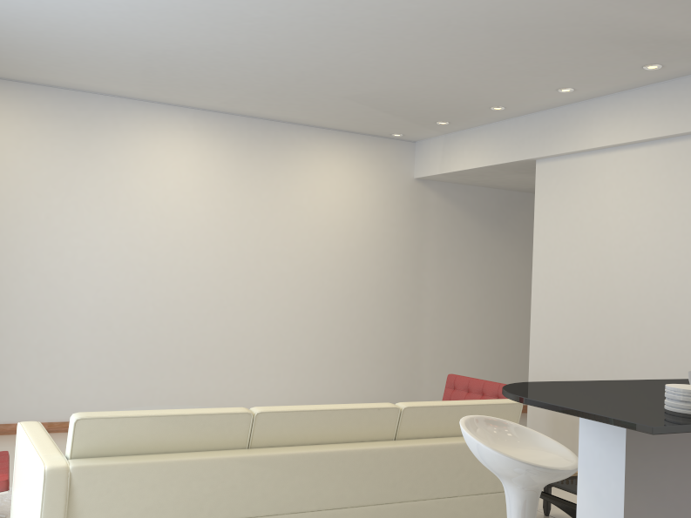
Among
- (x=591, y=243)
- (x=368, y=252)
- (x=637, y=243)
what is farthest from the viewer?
(x=368, y=252)

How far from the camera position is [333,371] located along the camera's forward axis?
847 centimetres

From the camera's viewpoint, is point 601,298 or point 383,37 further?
point 601,298

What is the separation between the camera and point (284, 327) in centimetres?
818

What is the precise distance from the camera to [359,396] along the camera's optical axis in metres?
8.62

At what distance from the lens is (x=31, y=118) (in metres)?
6.96

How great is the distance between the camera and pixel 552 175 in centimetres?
714

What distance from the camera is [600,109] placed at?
21.5 feet

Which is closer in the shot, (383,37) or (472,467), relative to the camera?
(472,467)

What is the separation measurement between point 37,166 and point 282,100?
7.67 feet

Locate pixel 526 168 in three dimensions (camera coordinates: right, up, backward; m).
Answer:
(1.84, 0.92, -7.87)

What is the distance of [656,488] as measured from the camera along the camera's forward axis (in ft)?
8.15

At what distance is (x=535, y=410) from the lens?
7178 millimetres

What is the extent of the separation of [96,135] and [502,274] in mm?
5104

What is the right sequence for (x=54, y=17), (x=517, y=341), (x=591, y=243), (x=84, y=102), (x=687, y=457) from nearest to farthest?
1. (x=687, y=457)
2. (x=54, y=17)
3. (x=591, y=243)
4. (x=84, y=102)
5. (x=517, y=341)

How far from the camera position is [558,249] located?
23.0 ft

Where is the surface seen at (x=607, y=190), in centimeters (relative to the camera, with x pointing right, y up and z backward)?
(221, 58, -656)

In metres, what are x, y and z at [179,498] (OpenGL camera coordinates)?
(-0.70, -1.01, -3.28)

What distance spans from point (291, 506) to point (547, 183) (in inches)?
181

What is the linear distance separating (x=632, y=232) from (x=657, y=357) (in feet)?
3.34

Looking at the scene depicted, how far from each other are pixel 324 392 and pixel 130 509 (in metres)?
5.29

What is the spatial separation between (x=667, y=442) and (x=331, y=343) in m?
6.07
